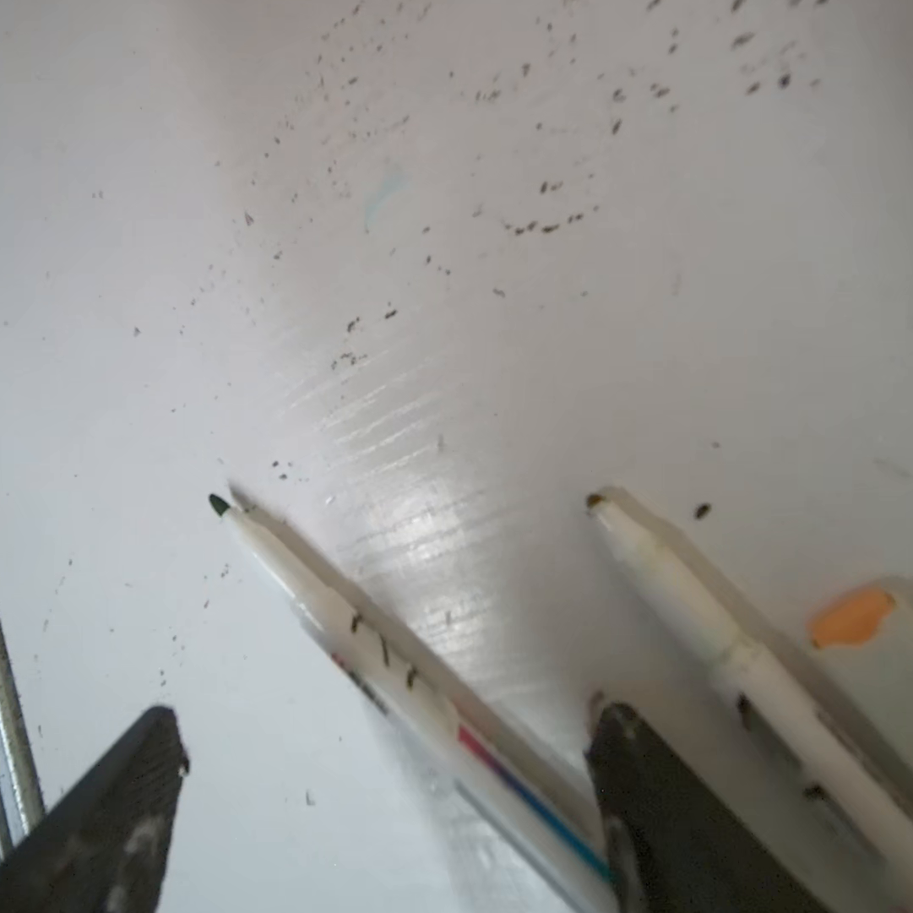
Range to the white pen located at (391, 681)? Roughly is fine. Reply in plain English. The distance from the camera to the white pen located at (391, 681) is 5 inches.
